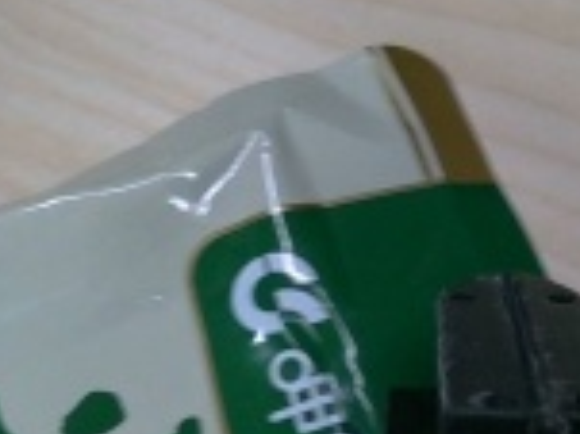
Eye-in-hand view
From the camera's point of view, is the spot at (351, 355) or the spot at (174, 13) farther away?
Measured from the camera, the farther of the spot at (174, 13) and the spot at (351, 355) is the spot at (174, 13).

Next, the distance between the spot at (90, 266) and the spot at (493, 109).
A string stretched from the spot at (90, 266) to the spot at (493, 109) would measure 2.6 inches.

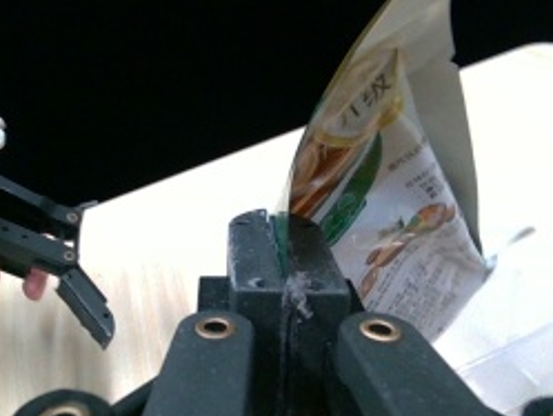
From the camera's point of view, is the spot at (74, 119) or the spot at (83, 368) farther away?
Measured from the camera, the farther of the spot at (83, 368) and the spot at (74, 119) is the spot at (74, 119).

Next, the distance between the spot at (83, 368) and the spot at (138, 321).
A string stretched from the spot at (83, 368) to the spot at (138, 321) would measure 1.8 inches.

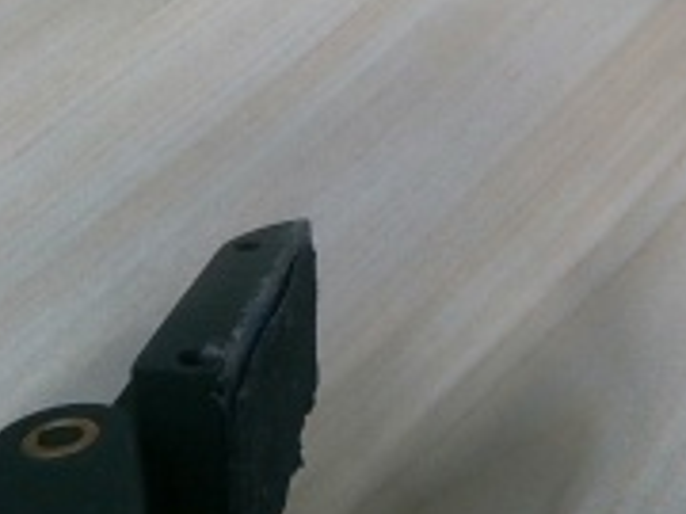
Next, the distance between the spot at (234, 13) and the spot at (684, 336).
A string stretched from the spot at (234, 13) to the spot at (684, 336) would measure 3.8 inches.

